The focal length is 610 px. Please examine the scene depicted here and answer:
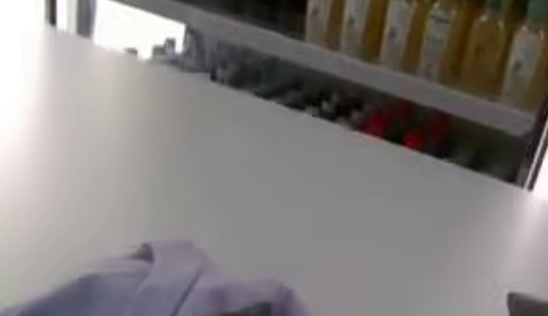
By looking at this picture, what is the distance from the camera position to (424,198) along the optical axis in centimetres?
41.1

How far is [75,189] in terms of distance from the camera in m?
0.365

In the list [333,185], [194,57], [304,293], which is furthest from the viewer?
[194,57]

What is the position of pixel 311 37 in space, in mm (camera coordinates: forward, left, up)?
(1077, -69, 211)

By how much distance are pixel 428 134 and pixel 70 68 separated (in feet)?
2.348

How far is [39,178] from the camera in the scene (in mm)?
373

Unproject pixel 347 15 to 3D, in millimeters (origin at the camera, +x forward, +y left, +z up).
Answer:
(1030, -128, 241)

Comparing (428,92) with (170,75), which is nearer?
(170,75)

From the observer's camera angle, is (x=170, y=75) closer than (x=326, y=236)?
No

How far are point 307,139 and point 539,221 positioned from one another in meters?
0.186

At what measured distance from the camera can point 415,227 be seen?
0.372m

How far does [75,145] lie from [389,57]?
69.4 centimetres

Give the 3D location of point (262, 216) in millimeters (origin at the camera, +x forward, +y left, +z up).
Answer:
(364, 6, -35)

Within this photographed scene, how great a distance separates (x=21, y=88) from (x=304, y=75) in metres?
0.892

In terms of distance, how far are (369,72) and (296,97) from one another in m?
0.282

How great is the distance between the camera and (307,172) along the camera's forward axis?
42.4 centimetres

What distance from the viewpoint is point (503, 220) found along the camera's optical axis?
39.7cm

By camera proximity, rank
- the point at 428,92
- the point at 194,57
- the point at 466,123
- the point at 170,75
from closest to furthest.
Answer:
the point at 170,75 < the point at 428,92 < the point at 466,123 < the point at 194,57

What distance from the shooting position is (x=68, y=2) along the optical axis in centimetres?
217.0

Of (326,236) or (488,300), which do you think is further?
(326,236)

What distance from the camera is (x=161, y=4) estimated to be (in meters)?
1.207

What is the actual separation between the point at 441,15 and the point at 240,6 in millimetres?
386

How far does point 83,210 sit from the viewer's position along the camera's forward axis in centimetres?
34.5
